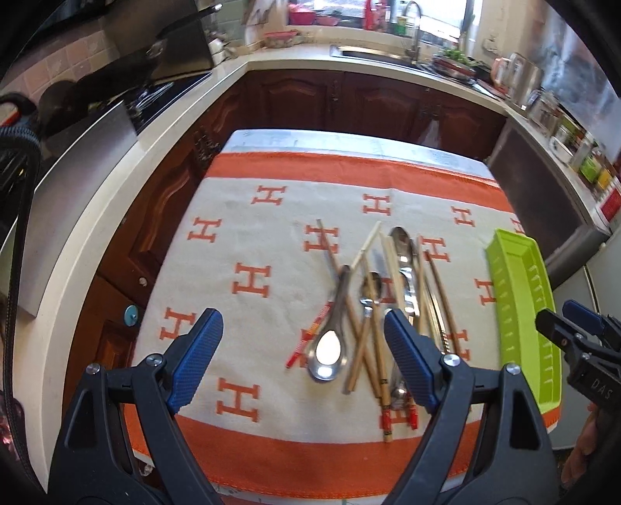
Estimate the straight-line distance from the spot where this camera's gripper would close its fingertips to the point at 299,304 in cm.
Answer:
15.1

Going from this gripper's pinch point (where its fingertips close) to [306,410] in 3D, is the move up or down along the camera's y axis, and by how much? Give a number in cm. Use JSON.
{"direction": "down", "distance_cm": 14.0}

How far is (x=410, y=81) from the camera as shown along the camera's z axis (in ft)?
2.184

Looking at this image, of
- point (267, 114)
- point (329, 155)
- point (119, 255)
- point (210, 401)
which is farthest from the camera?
point (267, 114)

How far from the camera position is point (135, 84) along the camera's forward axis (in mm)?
410

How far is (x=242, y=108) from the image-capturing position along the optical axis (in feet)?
2.490

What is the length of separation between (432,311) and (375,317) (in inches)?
3.20

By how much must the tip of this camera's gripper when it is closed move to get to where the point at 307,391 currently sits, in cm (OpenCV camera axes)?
(0.4, 12.2, 8.7)

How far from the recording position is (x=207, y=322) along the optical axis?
0.320 ft

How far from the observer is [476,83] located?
79.4 centimetres

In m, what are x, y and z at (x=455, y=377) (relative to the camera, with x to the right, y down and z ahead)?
(0.052, 0.046, 0.060)

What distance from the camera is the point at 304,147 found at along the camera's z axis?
1.544 ft

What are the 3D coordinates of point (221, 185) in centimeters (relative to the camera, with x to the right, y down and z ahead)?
(-14.5, -10.2, 39.5)

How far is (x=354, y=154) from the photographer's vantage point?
459 mm

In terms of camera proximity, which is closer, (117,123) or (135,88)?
(117,123)

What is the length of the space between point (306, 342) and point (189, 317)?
0.146 metres

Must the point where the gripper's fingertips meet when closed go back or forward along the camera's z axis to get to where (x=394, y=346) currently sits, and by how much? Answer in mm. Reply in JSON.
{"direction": "back", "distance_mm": 32}

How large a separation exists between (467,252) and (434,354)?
32.7 cm

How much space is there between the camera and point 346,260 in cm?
31.3

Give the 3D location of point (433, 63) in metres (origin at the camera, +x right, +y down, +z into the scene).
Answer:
(0.613, -0.853, 0.765)

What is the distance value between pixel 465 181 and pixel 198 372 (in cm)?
56.6

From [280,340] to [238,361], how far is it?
0.053 metres

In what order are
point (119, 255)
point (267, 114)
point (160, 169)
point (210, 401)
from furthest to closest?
point (267, 114) > point (160, 169) > point (119, 255) > point (210, 401)

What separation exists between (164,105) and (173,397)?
2.003 feet

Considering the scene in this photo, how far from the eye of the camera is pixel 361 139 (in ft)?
1.634

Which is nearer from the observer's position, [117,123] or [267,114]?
[117,123]

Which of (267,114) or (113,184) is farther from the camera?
(267,114)
